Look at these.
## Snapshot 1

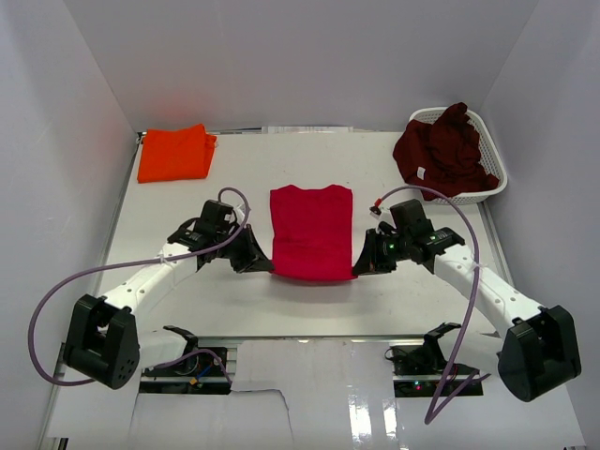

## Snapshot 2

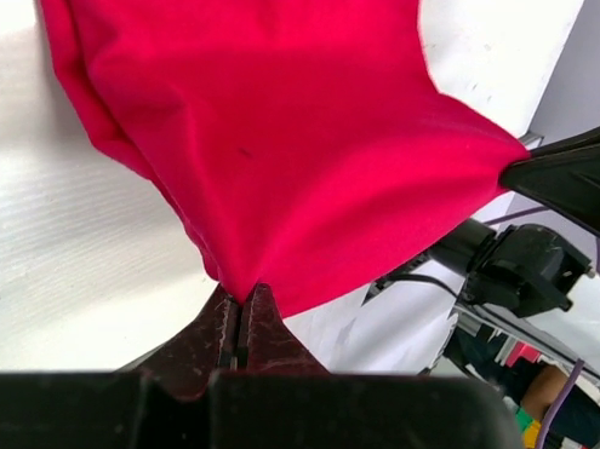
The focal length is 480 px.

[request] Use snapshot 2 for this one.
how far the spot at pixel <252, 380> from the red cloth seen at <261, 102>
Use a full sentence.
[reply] A string stretched from the spot at pixel <252, 380> to the red cloth seen at <261, 102> would measure 17.9 cm.
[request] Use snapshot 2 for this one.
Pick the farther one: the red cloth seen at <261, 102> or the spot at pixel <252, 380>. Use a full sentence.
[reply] Of the red cloth seen at <261, 102> and the spot at pixel <252, 380>, the one with the larger depth is the red cloth seen at <261, 102>.
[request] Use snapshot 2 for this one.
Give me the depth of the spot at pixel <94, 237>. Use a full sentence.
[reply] In camera coordinates, the spot at pixel <94, 237> has a depth of 22.1 cm.
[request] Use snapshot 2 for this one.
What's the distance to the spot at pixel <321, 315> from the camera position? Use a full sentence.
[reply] The distance between the lens and the spot at pixel <321, 315> is 46.2 cm.
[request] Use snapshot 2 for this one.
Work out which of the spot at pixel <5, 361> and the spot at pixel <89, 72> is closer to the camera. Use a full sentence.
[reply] Looking at the spot at pixel <5, 361> and the spot at pixel <89, 72>, what sits nearer the lens is the spot at pixel <89, 72>.
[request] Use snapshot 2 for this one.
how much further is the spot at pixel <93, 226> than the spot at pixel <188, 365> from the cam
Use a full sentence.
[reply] The range offset of the spot at pixel <93, 226> beyond the spot at pixel <188, 365> is 13.7 cm.
